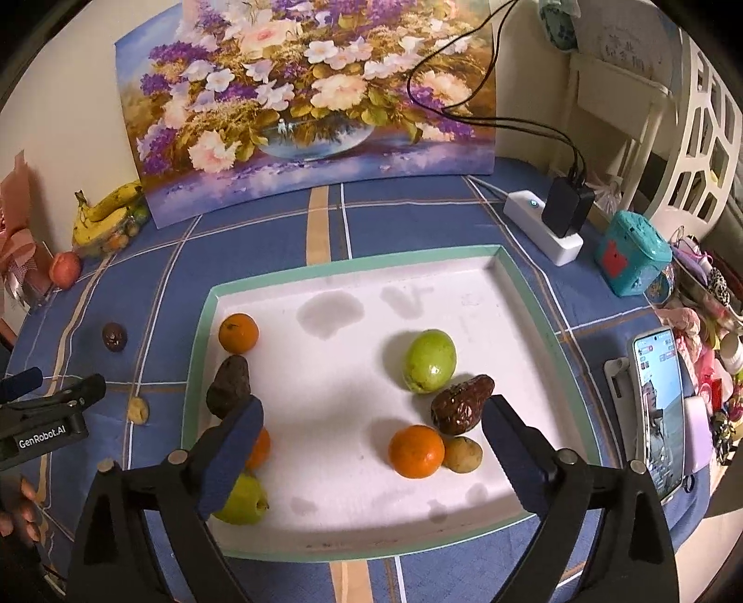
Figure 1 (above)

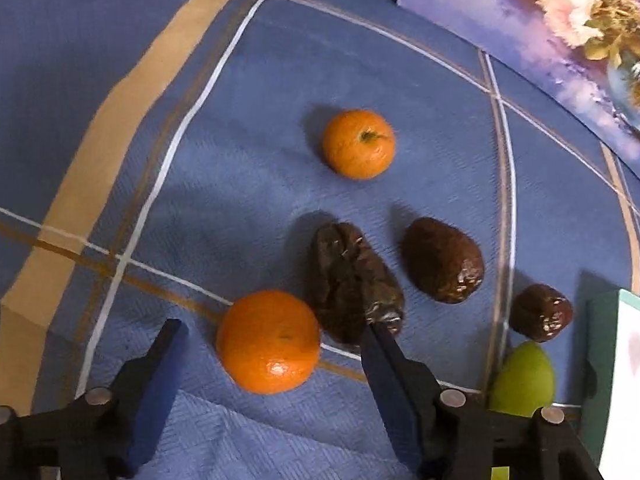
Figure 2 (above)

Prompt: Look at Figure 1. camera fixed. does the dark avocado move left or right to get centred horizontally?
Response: right

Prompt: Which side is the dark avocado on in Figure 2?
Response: right

